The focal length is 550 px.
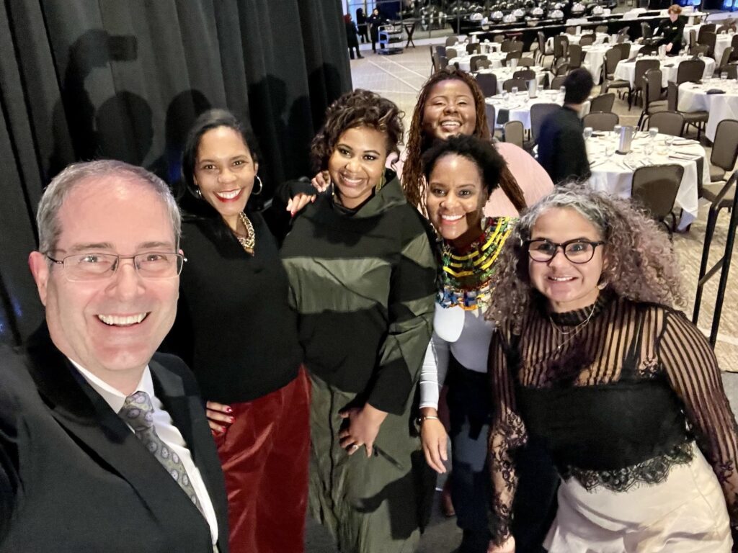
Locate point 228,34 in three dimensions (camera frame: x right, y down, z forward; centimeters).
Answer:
(-59, -101, 231)

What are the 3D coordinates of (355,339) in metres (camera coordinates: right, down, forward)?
(-0.04, 0.20, 1.73)

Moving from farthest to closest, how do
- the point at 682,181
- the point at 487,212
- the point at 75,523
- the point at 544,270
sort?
the point at 682,181 → the point at 487,212 → the point at 544,270 → the point at 75,523

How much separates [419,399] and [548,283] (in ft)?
2.25

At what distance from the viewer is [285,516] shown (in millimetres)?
1970

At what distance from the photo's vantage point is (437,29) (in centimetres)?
2059

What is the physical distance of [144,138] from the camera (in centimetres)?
191

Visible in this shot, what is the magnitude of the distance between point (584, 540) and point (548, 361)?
49 centimetres

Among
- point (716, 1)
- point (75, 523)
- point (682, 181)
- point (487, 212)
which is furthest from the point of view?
point (716, 1)

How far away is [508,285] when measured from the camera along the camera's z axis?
1.51 metres

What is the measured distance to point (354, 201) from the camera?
1.70 metres

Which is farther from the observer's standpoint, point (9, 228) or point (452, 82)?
point (452, 82)

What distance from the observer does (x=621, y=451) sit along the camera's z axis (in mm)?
1383

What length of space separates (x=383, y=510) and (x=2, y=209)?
150 centimetres

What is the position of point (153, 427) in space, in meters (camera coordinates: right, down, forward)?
(-0.40, 0.28, 1.03)

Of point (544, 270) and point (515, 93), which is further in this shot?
point (515, 93)

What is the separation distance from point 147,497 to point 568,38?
45.0ft

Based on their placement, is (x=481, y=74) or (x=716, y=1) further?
(x=716, y=1)

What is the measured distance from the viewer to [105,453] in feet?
2.80

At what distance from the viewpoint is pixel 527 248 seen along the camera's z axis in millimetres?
1455

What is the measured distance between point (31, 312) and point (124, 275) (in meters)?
0.87

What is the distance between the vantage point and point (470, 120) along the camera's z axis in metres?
2.30

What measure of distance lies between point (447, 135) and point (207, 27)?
1.03 metres
